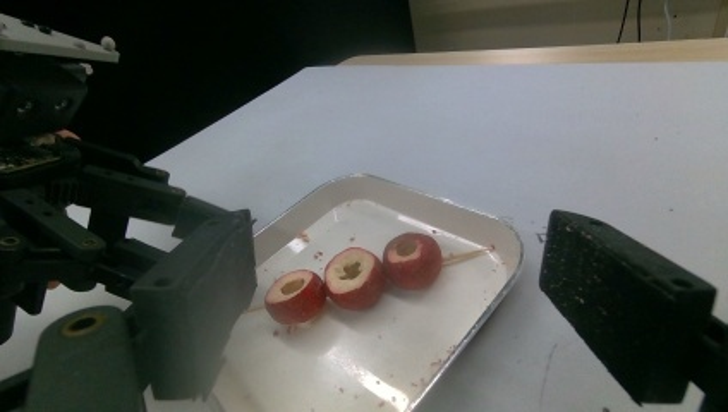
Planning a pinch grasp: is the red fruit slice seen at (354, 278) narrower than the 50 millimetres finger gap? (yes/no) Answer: yes
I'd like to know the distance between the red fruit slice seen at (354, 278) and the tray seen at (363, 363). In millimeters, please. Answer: Close to 38 millimetres.
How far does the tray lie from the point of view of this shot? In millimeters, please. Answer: 168 millimetres, roughly.
